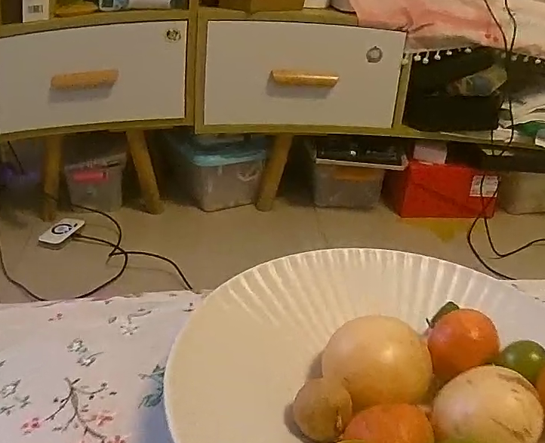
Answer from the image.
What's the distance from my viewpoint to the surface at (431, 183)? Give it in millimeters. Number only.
1135
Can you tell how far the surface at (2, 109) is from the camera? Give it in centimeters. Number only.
94.4
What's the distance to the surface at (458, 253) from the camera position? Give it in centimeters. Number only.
104.6
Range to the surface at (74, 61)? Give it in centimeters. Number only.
93.0
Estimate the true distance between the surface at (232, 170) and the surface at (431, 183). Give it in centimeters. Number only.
40.5
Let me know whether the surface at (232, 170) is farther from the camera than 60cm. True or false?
true
